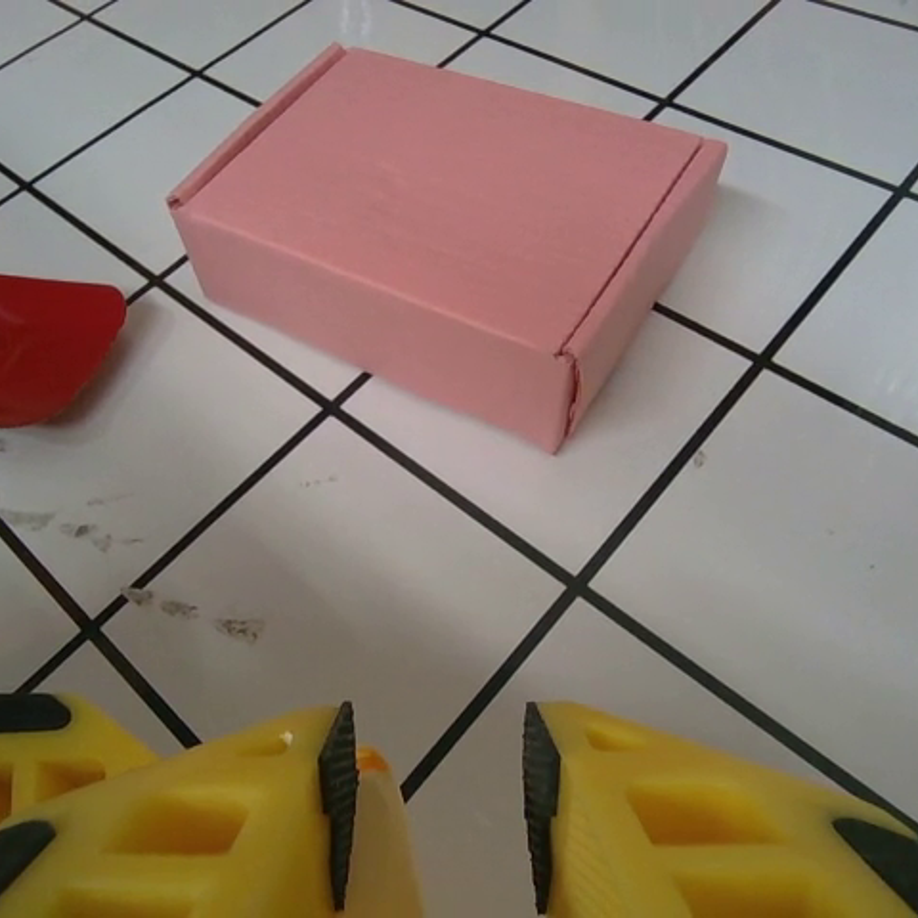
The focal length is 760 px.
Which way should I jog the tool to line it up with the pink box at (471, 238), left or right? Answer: right
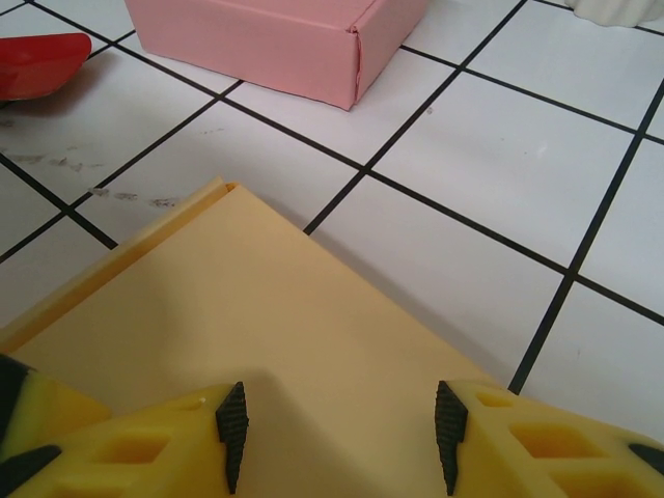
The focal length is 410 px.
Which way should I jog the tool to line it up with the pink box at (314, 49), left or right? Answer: left
